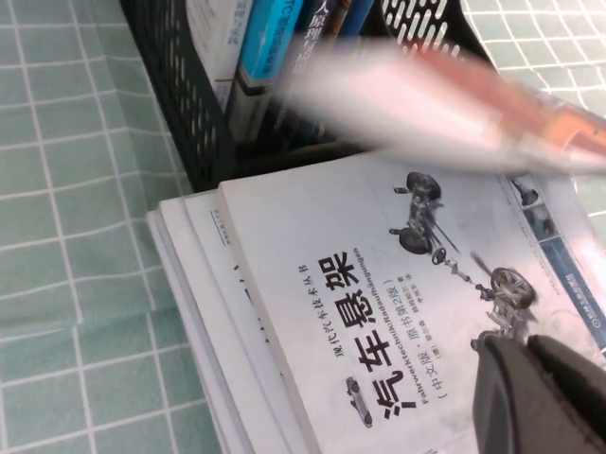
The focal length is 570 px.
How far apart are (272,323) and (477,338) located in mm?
131

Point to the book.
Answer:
(445, 113)

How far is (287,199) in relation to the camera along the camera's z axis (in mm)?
372

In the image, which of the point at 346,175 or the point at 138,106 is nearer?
the point at 346,175

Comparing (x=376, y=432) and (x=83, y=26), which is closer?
(x=376, y=432)

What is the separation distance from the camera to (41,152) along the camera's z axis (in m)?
0.468

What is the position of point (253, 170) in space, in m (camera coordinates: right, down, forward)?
(-0.033, -0.040, 0.371)

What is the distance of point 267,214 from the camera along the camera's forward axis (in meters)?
0.363

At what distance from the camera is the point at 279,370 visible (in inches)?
13.08

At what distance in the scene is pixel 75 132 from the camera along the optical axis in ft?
1.593

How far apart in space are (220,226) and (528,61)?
0.501m

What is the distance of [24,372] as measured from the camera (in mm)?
375

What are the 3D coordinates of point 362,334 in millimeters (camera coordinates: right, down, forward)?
(34, 61, 342)

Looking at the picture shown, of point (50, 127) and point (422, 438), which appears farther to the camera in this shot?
point (50, 127)

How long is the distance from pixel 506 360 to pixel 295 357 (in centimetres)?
23.3

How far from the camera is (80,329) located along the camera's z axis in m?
0.401

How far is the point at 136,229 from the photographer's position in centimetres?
45.7

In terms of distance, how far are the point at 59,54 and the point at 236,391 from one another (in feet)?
1.197
